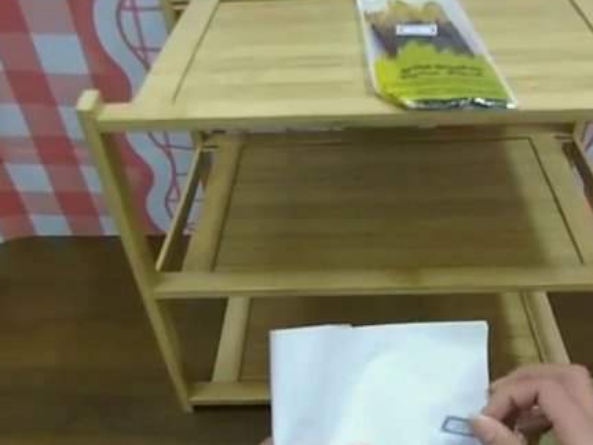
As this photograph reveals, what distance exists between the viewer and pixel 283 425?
36.9cm

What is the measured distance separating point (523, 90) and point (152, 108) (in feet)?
0.666

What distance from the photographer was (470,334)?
0.390 metres

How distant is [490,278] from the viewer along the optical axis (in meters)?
0.446

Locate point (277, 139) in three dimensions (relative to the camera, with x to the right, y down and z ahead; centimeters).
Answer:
(-1.7, -8.4, 62.6)

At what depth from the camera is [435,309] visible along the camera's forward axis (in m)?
0.614

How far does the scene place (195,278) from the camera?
1.524ft

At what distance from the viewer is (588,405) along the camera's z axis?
0.345m

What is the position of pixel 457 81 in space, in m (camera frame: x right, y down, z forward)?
(0.087, -0.083, 0.362)

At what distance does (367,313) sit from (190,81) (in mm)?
311

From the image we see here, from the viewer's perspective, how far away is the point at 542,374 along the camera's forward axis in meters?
0.367

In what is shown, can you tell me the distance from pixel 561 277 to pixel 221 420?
0.298m

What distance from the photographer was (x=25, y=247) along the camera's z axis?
2.502 feet

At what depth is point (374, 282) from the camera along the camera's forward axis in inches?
17.55

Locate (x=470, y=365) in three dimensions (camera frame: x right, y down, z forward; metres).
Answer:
(0.103, 0.094, 0.386)
